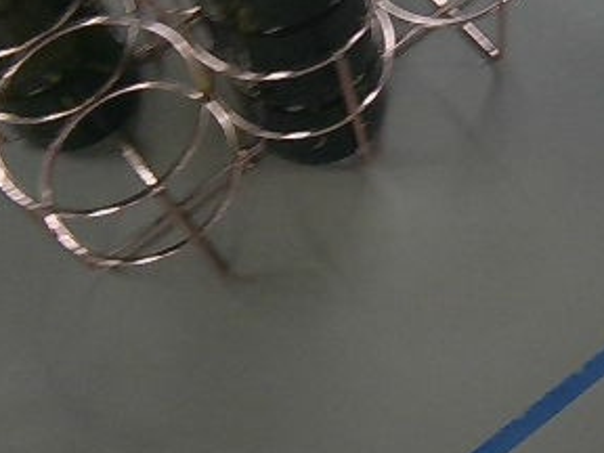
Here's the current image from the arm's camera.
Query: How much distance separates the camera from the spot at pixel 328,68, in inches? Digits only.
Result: 15.7
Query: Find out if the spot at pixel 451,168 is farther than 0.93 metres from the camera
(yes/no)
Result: No
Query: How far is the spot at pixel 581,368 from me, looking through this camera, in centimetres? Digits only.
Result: 41.2
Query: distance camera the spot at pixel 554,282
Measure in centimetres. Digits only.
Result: 42.4
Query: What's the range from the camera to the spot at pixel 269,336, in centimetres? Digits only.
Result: 41.9
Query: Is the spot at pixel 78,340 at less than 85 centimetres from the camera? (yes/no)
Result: Yes
